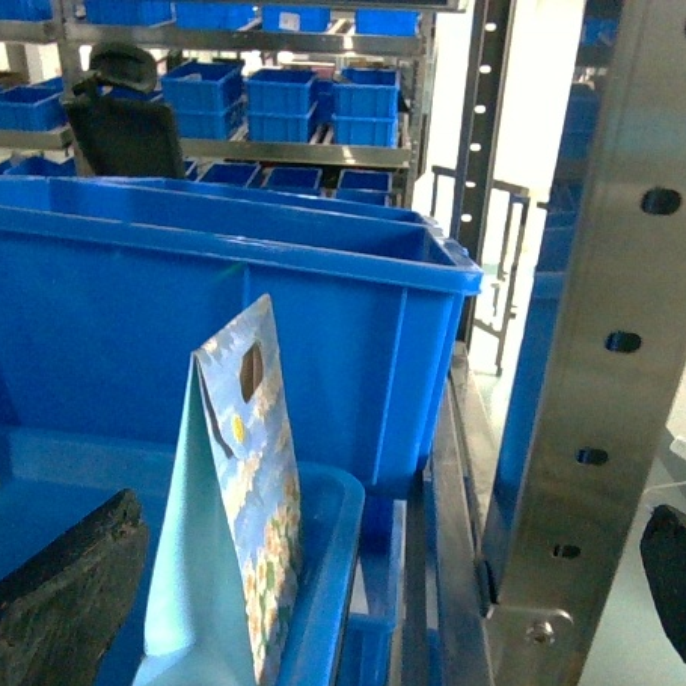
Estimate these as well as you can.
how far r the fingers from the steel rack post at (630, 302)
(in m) About 0.151 m
